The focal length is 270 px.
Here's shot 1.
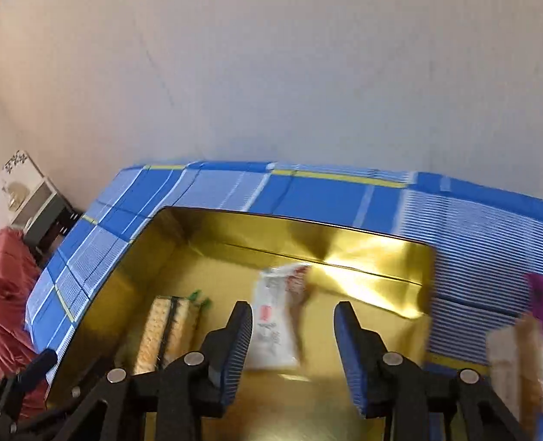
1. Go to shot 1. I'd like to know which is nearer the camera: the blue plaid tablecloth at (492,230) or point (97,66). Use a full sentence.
Of the blue plaid tablecloth at (492,230) and point (97,66), the shallower in depth is the blue plaid tablecloth at (492,230).
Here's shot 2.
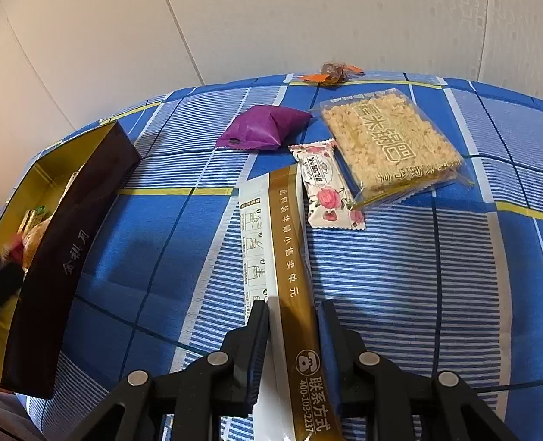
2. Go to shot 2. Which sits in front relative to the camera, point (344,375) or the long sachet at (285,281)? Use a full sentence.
Of point (344,375) and the long sachet at (285,281), the shallower in depth is point (344,375).
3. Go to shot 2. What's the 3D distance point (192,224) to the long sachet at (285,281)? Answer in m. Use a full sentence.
Point (192,224) and the long sachet at (285,281) sit about 0.086 m from each other.
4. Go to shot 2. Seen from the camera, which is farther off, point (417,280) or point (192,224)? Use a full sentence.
Given point (417,280) and point (192,224), the farther one from the lens is point (192,224).
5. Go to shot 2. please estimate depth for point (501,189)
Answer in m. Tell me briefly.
Measured from the camera, point (501,189) is 0.129 m away.
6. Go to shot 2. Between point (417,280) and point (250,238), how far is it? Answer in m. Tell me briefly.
From point (250,238) to point (417,280) it is 0.095 m.
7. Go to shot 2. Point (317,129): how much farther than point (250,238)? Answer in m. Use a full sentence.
Point (317,129) is more remote from the camera than point (250,238) by 0.052 m.
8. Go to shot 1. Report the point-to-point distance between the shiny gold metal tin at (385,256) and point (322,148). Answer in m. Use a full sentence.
The actual distance between the shiny gold metal tin at (385,256) and point (322,148) is close to 0.205 m.
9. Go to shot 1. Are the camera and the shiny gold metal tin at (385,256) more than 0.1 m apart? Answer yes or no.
Yes
